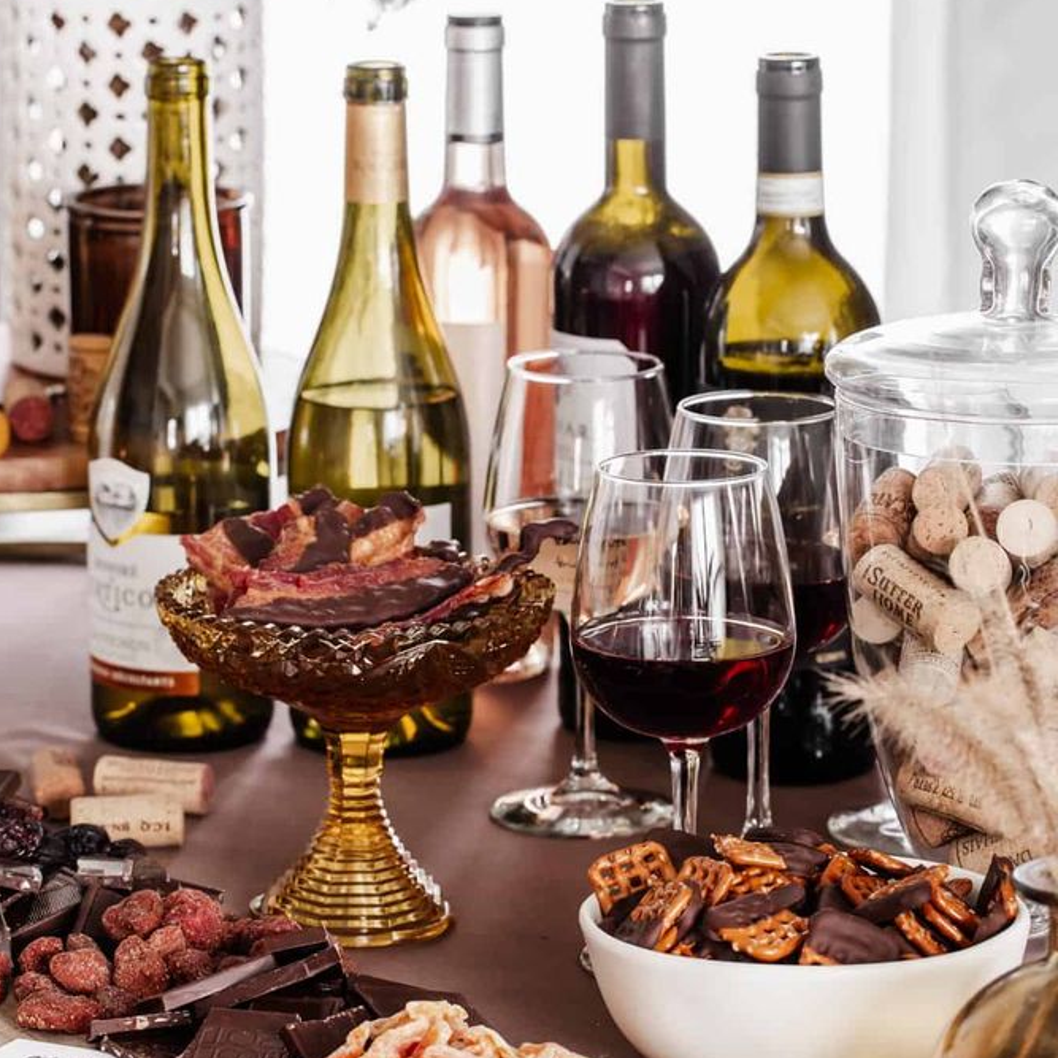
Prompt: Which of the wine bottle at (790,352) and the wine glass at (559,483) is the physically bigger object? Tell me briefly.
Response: bigger is the wine bottle

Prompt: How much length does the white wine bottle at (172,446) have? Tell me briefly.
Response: It measures roughly 1.0 feet.

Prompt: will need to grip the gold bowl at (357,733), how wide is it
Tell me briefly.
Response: roughly 0.4 feet

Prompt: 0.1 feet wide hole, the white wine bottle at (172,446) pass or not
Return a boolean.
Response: false

